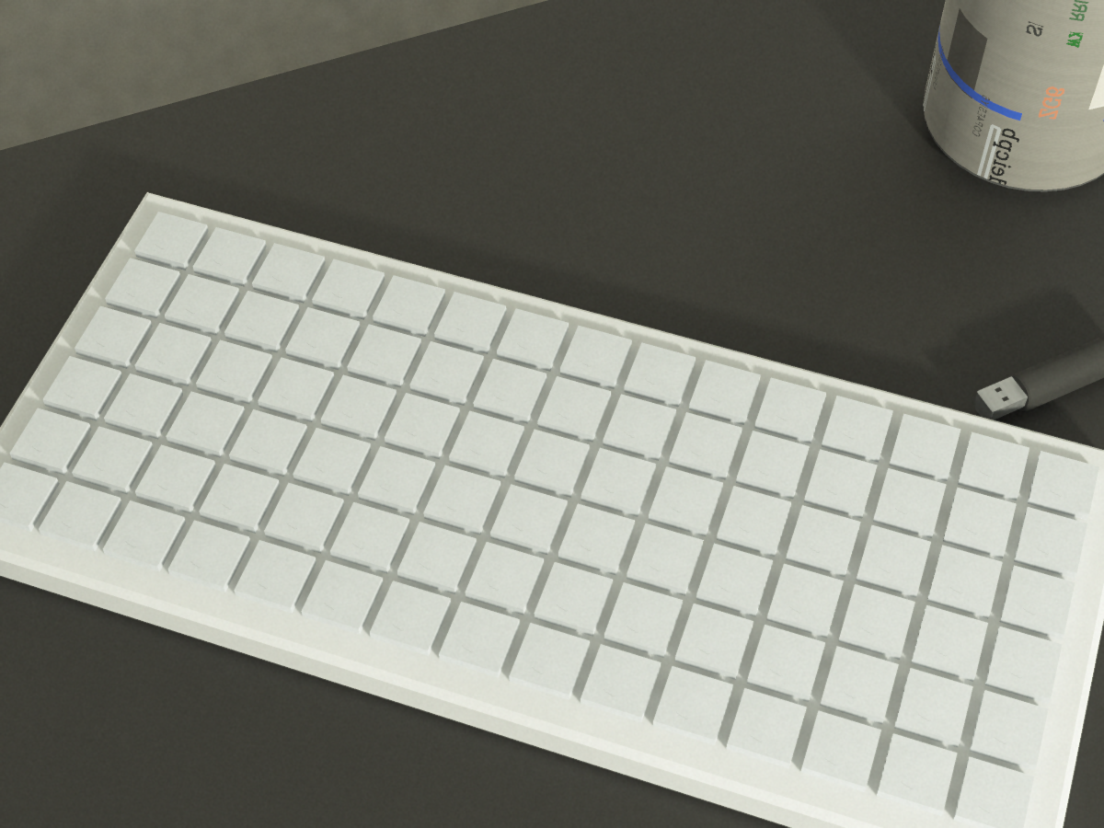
Operator: What's the range from the camera to point <46, 282>?
A. 0.261m B. 1.185m C. 0.557m
Robot: C.
Operator: What's the range from the camera to point <178, 463>?
A. 0.499m B. 0.274m
Robot: A.
Operator: What's the range from the camera to the keyboard located at <566, 528>?
A. 0.490m B. 0.300m
Robot: A.
